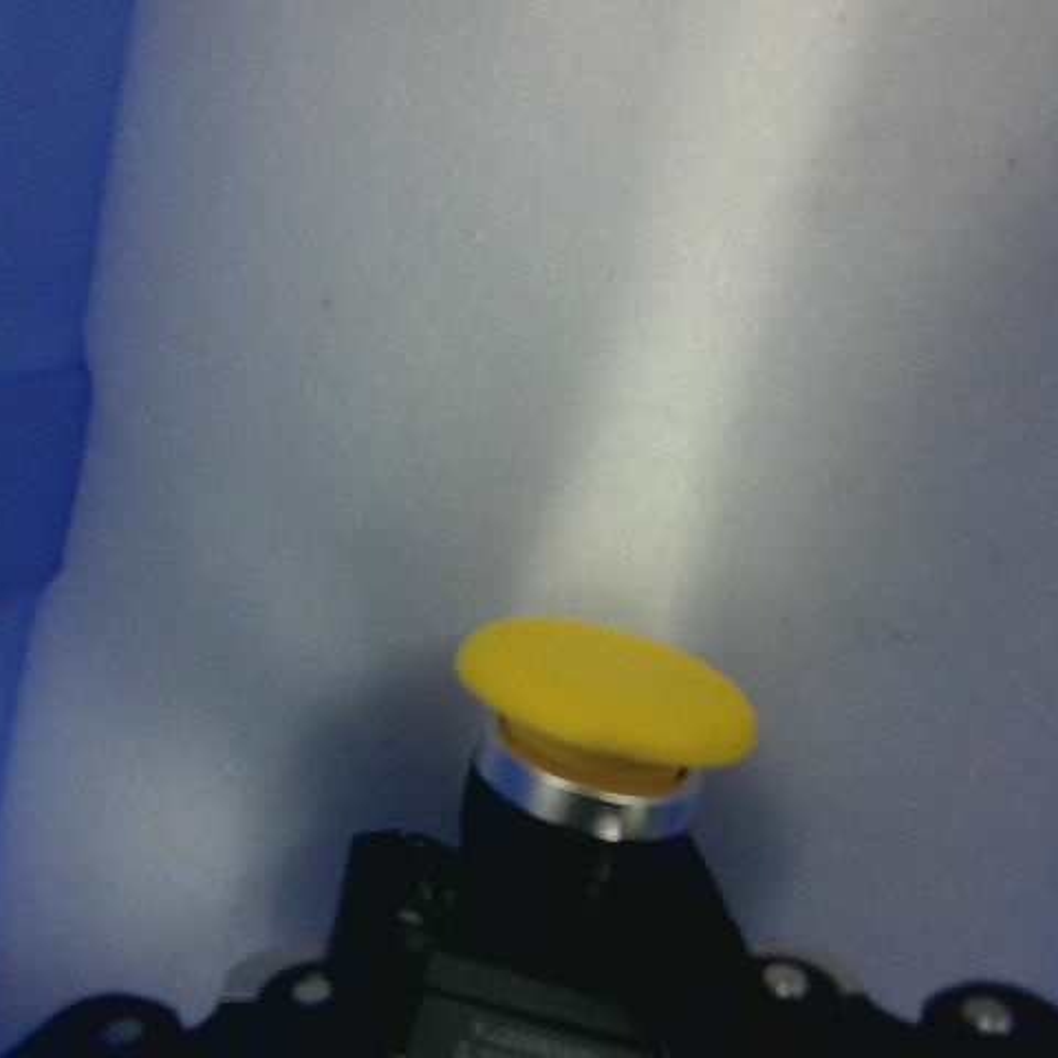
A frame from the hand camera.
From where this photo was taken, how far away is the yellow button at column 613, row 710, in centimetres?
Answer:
14cm
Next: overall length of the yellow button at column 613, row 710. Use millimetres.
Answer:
44mm
